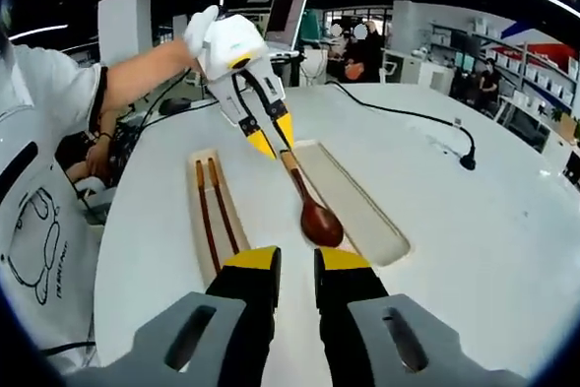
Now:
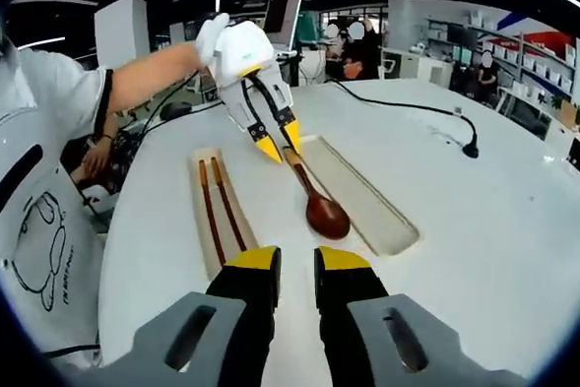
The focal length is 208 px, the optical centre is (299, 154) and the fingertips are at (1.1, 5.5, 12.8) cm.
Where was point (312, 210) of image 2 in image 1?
[307, 217]
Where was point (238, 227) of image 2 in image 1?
[233, 232]
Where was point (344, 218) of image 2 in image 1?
[337, 227]
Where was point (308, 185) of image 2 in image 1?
[304, 190]
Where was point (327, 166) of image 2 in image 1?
[324, 173]
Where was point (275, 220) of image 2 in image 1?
[270, 225]
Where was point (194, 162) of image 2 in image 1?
[191, 163]
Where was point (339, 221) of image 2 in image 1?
[333, 230]
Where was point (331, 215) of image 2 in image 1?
[325, 223]
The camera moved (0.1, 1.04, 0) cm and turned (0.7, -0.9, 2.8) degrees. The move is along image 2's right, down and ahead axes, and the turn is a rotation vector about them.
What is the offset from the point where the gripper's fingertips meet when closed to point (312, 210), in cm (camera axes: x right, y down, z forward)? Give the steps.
In image 1: (307, 217)
Lens distortion: small
With the camera's turn undone = (307, 217) rotated by (-0.7, 0.9, -2.8) degrees = (313, 219)
Shift in y = 219 − 210 = 9 px, too small to triangulate
Estimated depth ≈ 20.4 cm
Right of the camera ≈ 1.4 cm
Down from the camera ≈ 5.7 cm
Offset = (right, down, depth) − fingertips = (1.4, 5.7, 20.4) − (1.1, 5.5, 12.8) = (0.3, 0.2, 7.6) cm
Between the fingers? no
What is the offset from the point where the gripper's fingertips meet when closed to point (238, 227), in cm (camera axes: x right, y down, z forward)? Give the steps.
In image 1: (233, 232)
Lens distortion: too large to triangulate
Estimated depth ≈ 19.8 cm
Right of the camera ≈ -6.2 cm
Down from the camera ≈ 7.6 cm
Offset = (right, down, depth) − fingertips = (-6.2, 7.6, 19.8) − (1.1, 5.5, 12.8) = (-7.3, 2.1, 7.0) cm
Between the fingers? no
